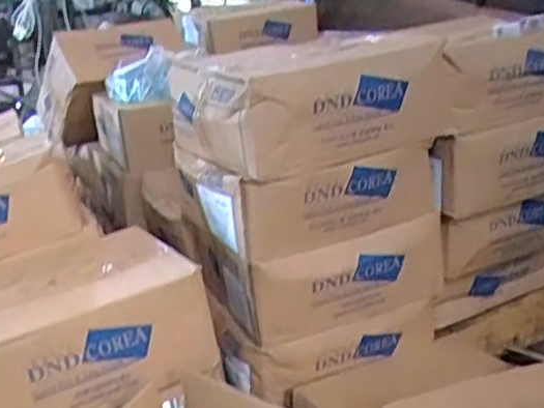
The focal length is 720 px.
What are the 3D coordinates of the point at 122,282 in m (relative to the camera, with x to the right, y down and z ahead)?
(-0.195, 0.102, 0.944)

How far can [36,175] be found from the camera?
3.619ft

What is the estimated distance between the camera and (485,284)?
4.164 feet

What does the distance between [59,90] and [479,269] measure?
1.146 metres

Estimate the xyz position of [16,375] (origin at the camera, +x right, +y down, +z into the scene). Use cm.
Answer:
(-29.8, 20.0, 84.2)

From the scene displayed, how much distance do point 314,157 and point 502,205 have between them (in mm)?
374

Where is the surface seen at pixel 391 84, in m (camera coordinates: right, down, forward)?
(0.171, -0.171, 1.025)

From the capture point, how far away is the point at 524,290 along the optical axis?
1320 mm

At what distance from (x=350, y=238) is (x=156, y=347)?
0.307 metres

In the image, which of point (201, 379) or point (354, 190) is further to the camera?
point (354, 190)

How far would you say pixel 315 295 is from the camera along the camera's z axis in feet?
3.350

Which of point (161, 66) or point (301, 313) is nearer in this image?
point (301, 313)

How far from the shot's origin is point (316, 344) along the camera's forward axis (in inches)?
41.46

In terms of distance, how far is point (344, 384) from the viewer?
1.033 metres

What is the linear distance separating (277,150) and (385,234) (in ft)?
0.692

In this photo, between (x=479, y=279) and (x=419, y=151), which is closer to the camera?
(x=419, y=151)

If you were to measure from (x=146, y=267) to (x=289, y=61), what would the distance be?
402mm

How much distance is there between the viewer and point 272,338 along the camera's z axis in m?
1.020

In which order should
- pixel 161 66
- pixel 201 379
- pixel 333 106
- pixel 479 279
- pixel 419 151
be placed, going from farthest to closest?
pixel 161 66
pixel 479 279
pixel 419 151
pixel 333 106
pixel 201 379

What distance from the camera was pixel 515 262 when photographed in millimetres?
1265

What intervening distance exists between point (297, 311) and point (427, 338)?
29.0cm

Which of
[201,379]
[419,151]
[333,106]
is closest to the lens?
[201,379]

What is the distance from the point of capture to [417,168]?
1087 mm
